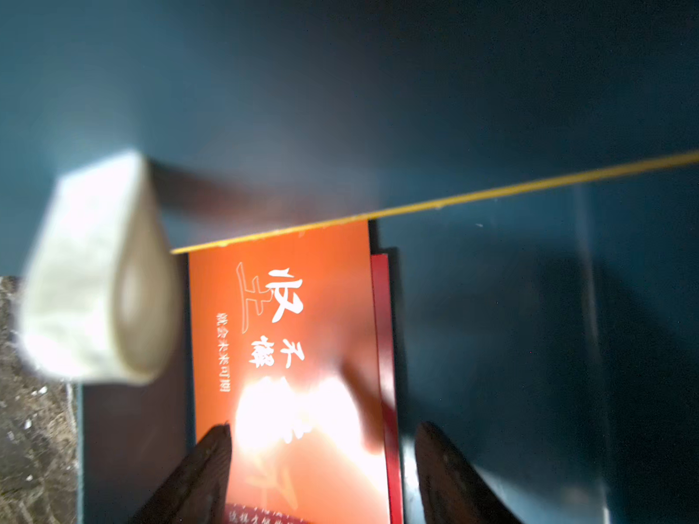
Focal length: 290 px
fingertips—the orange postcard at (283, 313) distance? roughly 2.3 inches
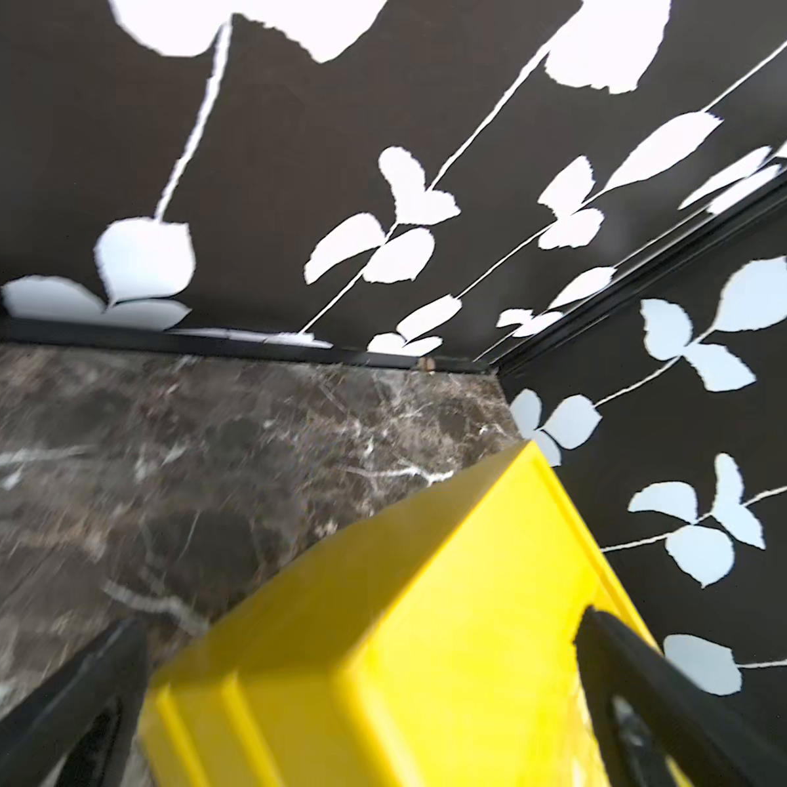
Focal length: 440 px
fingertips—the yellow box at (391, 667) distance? roughly 2.1 inches
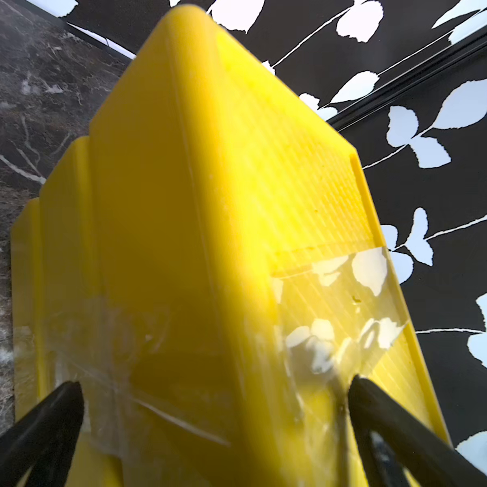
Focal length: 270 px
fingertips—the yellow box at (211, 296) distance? roughly 1.8 inches
